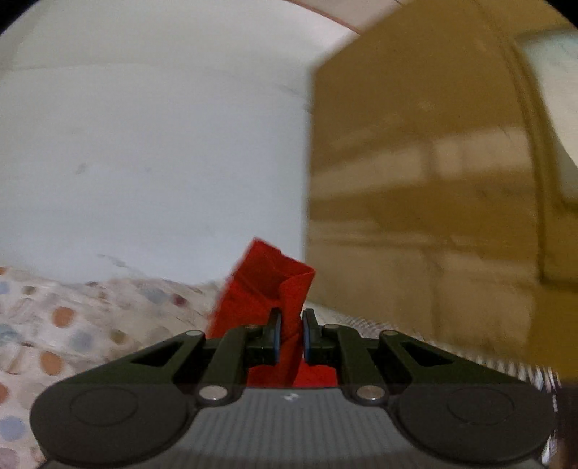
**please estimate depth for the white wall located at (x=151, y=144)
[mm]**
roughly 1183 millimeters

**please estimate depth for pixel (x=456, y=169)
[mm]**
roughly 764 millimeters

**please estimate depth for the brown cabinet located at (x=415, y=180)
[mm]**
roughly 924 millimeters

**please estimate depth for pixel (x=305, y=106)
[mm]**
roughly 1610 millimeters

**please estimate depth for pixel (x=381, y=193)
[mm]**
roughly 1083 millimeters

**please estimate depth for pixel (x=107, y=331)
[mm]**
roughly 406 millimeters

